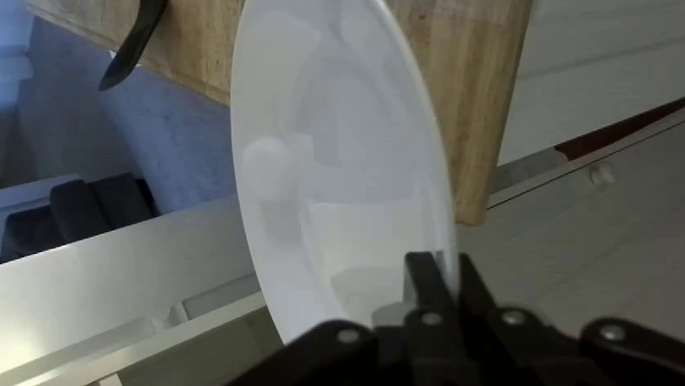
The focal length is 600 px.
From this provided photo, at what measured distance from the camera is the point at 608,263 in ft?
2.39

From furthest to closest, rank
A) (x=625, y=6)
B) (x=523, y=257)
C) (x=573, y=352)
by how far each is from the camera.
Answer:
1. (x=523, y=257)
2. (x=625, y=6)
3. (x=573, y=352)

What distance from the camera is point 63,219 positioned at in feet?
8.80

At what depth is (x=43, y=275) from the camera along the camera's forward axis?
0.59 metres

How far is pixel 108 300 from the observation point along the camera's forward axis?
23.65 inches

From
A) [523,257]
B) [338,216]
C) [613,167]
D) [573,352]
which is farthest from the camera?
[613,167]

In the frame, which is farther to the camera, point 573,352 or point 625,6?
point 625,6

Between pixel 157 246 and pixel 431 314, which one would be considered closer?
pixel 431 314

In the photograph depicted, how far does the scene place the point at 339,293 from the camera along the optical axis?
0.797 feet

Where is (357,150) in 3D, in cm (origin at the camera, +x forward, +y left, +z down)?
(22.1, -0.5, -1.5)

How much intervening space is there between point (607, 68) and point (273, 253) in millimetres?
315

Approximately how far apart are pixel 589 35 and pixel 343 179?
0.846 ft

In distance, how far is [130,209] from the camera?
2797 mm

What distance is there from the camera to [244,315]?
455mm

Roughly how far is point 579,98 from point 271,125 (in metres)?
0.28

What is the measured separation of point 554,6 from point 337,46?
8.03 inches

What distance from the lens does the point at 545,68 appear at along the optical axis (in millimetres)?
380

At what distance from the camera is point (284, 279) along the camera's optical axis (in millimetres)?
265

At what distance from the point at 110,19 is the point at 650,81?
550 millimetres

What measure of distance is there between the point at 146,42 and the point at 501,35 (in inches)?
14.38

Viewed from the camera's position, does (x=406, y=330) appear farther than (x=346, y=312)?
No

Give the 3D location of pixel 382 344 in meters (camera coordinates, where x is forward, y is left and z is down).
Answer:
(0.125, -0.008, 0.032)

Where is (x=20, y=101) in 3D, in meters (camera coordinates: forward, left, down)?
(3.923, 2.112, -0.598)
